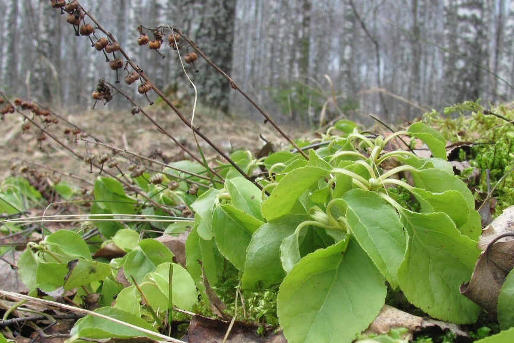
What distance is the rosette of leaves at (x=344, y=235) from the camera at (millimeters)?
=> It's 166 millimetres away.
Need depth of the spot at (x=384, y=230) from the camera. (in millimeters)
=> 152 millimetres, roughly.
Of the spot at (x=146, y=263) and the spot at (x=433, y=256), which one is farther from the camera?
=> The spot at (x=146, y=263) is farther.
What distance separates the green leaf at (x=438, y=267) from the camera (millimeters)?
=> Approximately 157 millimetres.
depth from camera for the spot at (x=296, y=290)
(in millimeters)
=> Maybe 152 millimetres.
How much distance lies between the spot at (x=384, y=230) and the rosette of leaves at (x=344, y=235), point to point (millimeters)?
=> Best guess: 16 millimetres.
